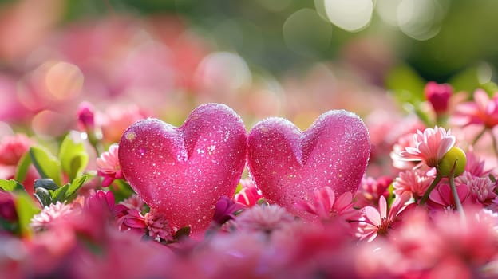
Question: the pink flower at (330,205) or the point at (84,232) nearer to camera
Answer: the point at (84,232)

Question: i need the depth for the pink heart at (185,163)
Answer: approximately 34.5 centimeters

Question: Depth of the heart pair from the viewer?
Answer: approximately 34.5 centimeters

Question: From the camera, how far is the point at (279,168)?
Answer: approximately 34.7 centimeters

